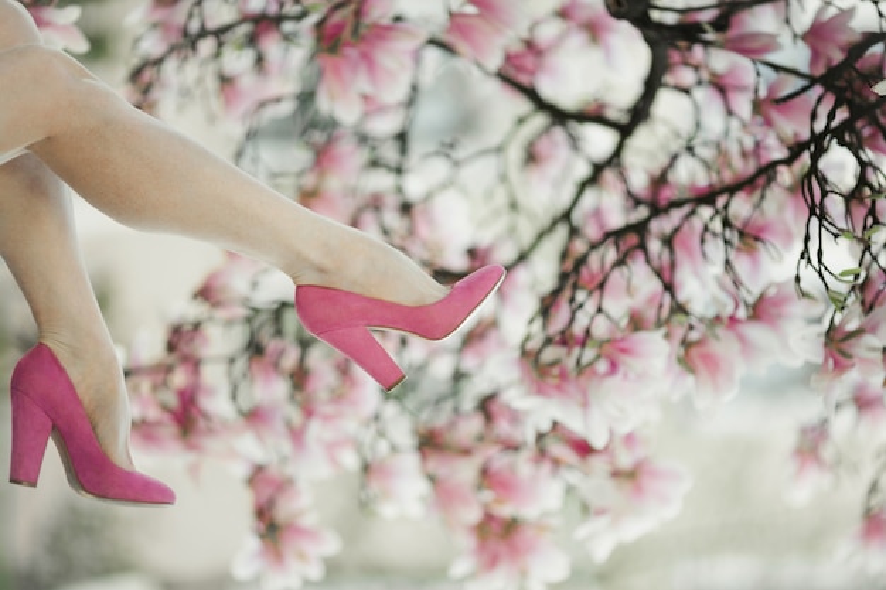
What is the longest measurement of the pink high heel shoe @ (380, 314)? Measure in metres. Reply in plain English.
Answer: The longest visible dimension of the pink high heel shoe @ (380, 314) is 0.20 metres.
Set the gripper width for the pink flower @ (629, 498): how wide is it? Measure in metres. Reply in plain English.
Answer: The width across the pink flower @ (629, 498) works out to 0.11 metres.
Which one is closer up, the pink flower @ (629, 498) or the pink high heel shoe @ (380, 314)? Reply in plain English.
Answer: Measured from the camera, the closer of the pink flower @ (629, 498) and the pink high heel shoe @ (380, 314) is the pink high heel shoe.
